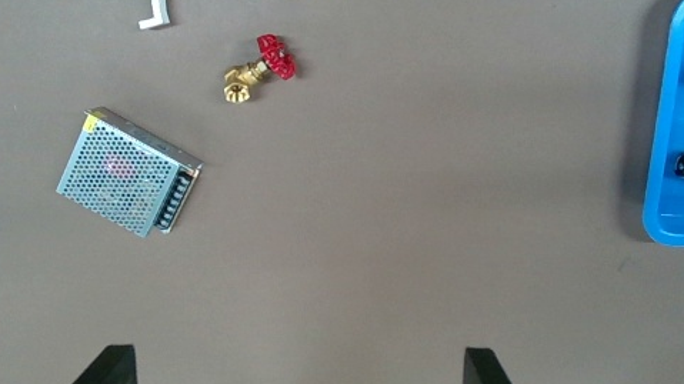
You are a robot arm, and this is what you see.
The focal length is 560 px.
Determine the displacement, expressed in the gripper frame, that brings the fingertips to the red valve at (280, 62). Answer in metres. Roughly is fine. To get to the red valve at (280, 62): 0.04 metres to the left, 0.13 metres up and 0.40 metres forward.
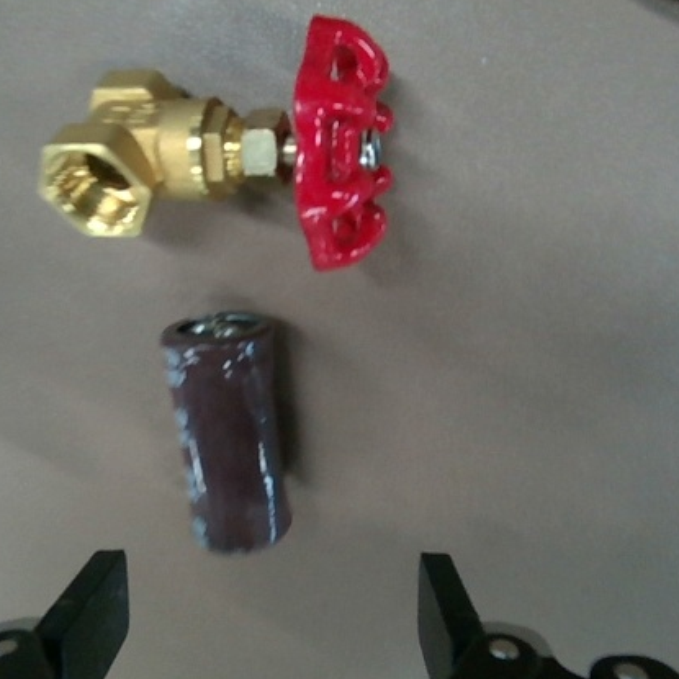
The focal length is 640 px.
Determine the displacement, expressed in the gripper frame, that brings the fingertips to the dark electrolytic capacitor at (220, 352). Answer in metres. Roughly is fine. To get to the dark electrolytic capacitor at (220, 352): 0.01 metres to the left, 0.06 metres up and 0.00 metres back.
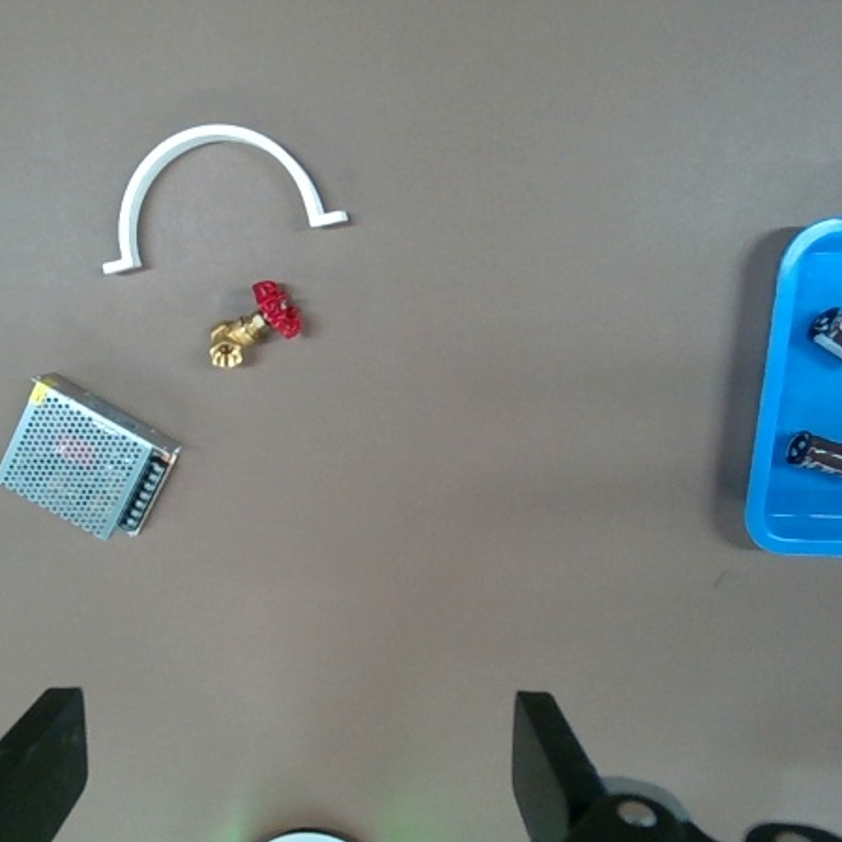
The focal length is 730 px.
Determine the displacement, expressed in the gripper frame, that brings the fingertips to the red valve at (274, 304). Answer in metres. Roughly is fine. To get to the red valve at (274, 304): 0.05 metres to the left, 0.15 metres up and 0.41 metres forward.
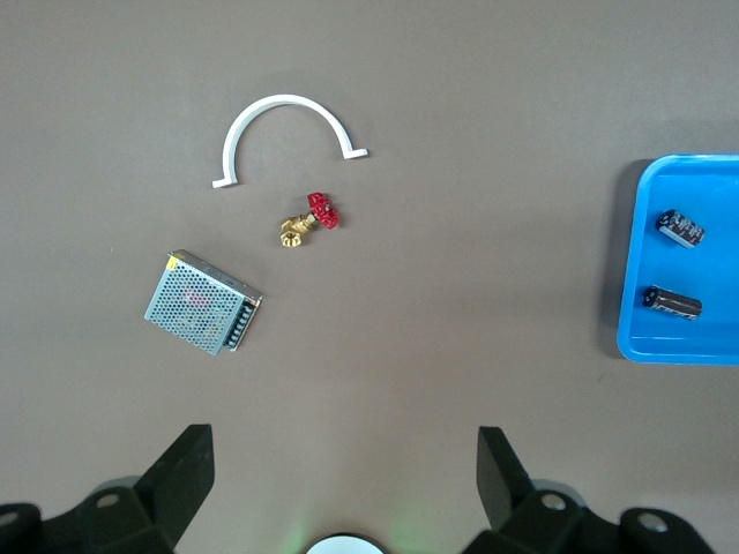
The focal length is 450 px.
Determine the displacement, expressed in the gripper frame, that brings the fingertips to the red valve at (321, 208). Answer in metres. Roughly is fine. To get to the red valve at (321, 208): 0.05 metres to the left, 0.12 metres up and 0.40 metres forward.
